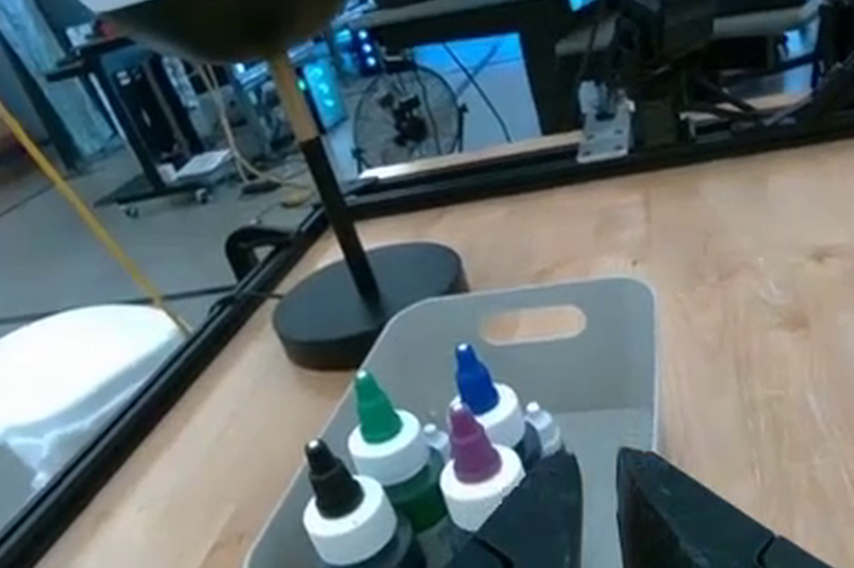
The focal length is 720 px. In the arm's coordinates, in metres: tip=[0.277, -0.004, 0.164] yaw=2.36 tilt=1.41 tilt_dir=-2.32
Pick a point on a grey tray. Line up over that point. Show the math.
Grey tray: at (590, 333)
Where the gripper would land: below the picture
Offset right in the picture ~ 0.002 m
Offset up in the picture ~ 0.244 m
Picture right, in the arm's axes = (cos(yaw), sin(yaw)) = (cos(2.36), sin(2.36)) = (-0.710, 0.704)
Picture up, in the arm's axes = (-sin(yaw), cos(yaw)) = (-0.704, -0.710)
Move = offset right * picture right + offset up * picture up = 0.002 * (-0.710, 0.704) + 0.244 * (-0.704, -0.710) = (-0.173, -0.172) m
Goal = tip + move = (0.277, -0.004) + (-0.173, -0.172) = (0.104, -0.176) m
Distance to move = sqrt((-0.173)**2 + (-0.172)**2) = 0.244 m
Lined up before the move (within 0.02 m)? 0.244 >= 0.02, so no
